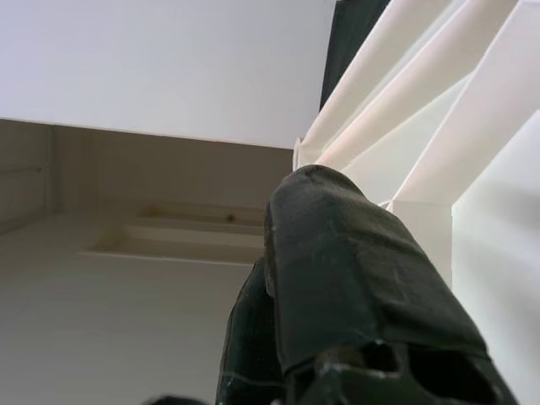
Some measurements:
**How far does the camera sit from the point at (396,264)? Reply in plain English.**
Close to 2.7 in.

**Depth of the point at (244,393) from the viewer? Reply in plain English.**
2.8 in, roughly.

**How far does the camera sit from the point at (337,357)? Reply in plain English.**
2.2 in.

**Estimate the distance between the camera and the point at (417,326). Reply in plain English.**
The point at (417,326) sits about 2.4 in away.

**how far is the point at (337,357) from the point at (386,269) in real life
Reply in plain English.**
~0.8 in

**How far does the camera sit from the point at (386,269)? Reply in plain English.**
It's about 2.6 in away.

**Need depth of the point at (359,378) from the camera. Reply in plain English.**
Its depth is about 2.2 in.

